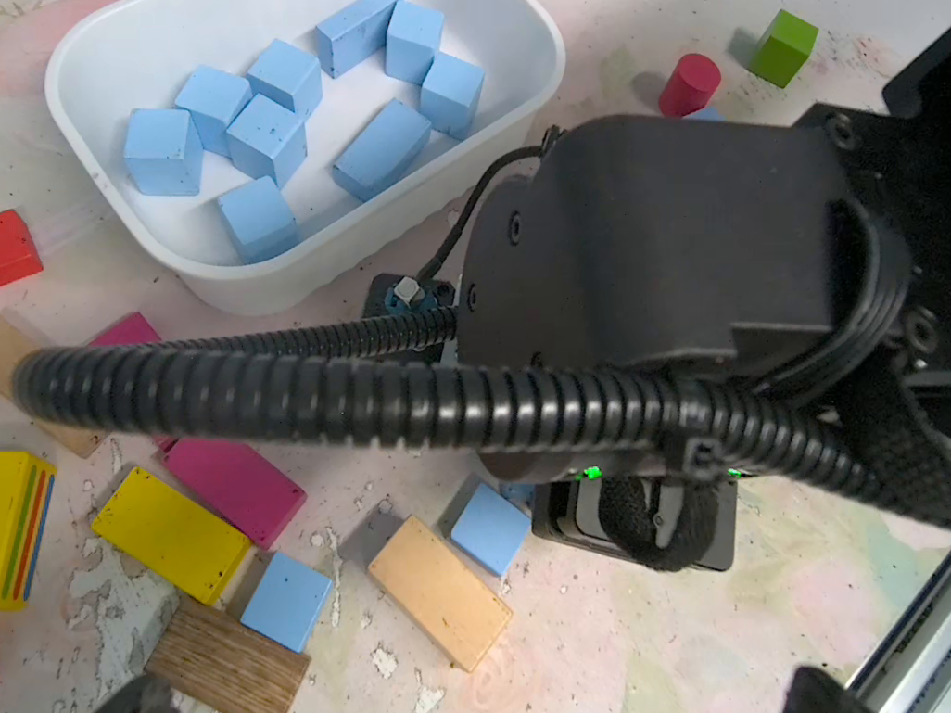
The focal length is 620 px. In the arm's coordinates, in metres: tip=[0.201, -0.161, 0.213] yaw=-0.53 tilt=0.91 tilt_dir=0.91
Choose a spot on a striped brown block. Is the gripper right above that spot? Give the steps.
Striped brown block: at (225, 668)
Spot straight below the gripper: (401, 649)
Gap right in the image ≈ -0.071 m
Gap up in the image ≈ -0.005 m
Image right, in the arm's axes = (cos(yaw), sin(yaw)) = (cos(-0.53), sin(-0.53)) = (0.863, -0.506)
Image up, in the arm's axes = (-sin(yaw), cos(yaw)) = (0.506, 0.863)
Move = gap right × image right + gap up × image up = -0.071 × (0.863, -0.506) + (-0.005) × (0.506, 0.863) = (-0.064, 0.032) m
Target = tip + move = (0.201, -0.161) + (-0.064, 0.032) = (0.137, -0.129) m
Distance to move = √((-0.064)² + 0.032²) = 0.072 m
Lined up (within 0.02 m)? 0.072 ≥ 0.02, so no
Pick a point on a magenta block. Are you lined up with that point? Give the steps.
Magenta block: at (234, 491)
Spot straight below the gripper: (401, 649)
Gap right in the image ≈ -0.078 m
Gap up in the image ≈ 0.061 m
Image right, in the arm's axes = (cos(yaw), sin(yaw)) = (cos(-0.53), sin(-0.53)) = (0.863, -0.506)
Image up, in the arm's axes = (-sin(yaw), cos(yaw)) = (0.506, 0.863)
Move = gap right × image right + gap up × image up = -0.078 × (0.863, -0.506) + 0.061 × (0.506, 0.863) = (-0.036, 0.092) m
Target = tip + move = (0.201, -0.161) + (-0.036, 0.092) = (0.165, -0.069) m
Distance to move = √((-0.036)² + 0.092²) = 0.099 m
Lined up (within 0.02 m)? 0.099 ≥ 0.02, so no
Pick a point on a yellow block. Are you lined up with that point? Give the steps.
Yellow block: at (170, 532)
Spot straight below the gripper: (401, 649)
Gap right in the image ≈ -0.102 m
Gap up in the image ≈ 0.043 m
Image right, in the arm's axes = (cos(yaw), sin(yaw)) = (cos(-0.53), sin(-0.53)) = (0.863, -0.506)
Image up, in the arm's axes = (-sin(yaw), cos(yaw)) = (0.506, 0.863)
Move = gap right × image right + gap up × image up = -0.102 × (0.863, -0.506) + 0.043 × (0.506, 0.863) = (-0.066, 0.089) m
Target = tip + move = (0.201, -0.161) + (-0.066, 0.089) = (0.135, -0.072) m
Distance to move = √((-0.066)² + 0.089²) = 0.111 m
Lined up (within 0.02 m)? 0.111 ≥ 0.02, so no
